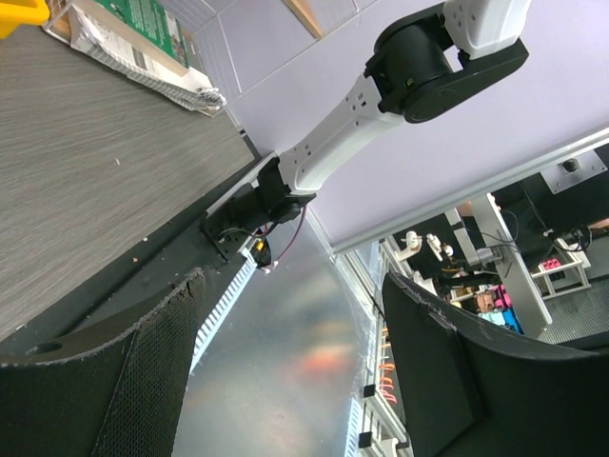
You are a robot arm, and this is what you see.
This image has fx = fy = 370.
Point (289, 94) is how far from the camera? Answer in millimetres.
I'd say 842 millimetres.
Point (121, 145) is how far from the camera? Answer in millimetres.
I'd say 485 millimetres.
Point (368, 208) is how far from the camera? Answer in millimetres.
I'd say 921 millimetres.
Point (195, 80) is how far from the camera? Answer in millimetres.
I'd say 651 millimetres.
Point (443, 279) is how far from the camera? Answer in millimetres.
I'd say 1501 millimetres.
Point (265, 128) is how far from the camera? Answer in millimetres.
I'd say 888 millimetres.
